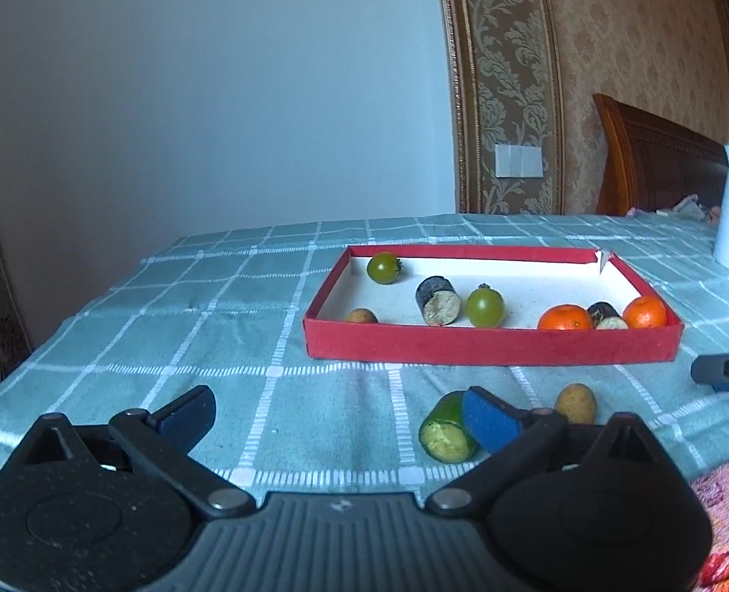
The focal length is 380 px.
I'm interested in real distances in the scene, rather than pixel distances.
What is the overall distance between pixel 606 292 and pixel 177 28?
99.4 cm

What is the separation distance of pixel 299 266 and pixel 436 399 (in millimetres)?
307

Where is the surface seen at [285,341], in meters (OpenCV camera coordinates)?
(-0.067, 0.039, 0.321)

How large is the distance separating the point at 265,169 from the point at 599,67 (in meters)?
1.23

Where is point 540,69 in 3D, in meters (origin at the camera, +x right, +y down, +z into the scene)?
(0.526, -0.658, 0.888)

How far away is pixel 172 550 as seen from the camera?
4.4 cm

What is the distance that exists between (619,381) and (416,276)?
25.1 centimetres

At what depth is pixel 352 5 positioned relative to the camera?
741mm

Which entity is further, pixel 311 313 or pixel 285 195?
pixel 285 195

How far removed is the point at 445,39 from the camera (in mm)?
779

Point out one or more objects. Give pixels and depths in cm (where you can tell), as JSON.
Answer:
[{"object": "small brown fruit", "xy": [362, 316]}, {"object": "red tray", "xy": [493, 349], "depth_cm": 26.1}]

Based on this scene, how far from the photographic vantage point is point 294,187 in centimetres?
88.4

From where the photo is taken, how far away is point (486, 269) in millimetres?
425

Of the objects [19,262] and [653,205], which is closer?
[19,262]

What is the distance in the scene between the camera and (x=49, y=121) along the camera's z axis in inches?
24.39

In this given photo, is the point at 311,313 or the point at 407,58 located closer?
the point at 311,313

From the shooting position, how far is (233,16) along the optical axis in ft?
2.26

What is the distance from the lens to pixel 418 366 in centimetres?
27.7
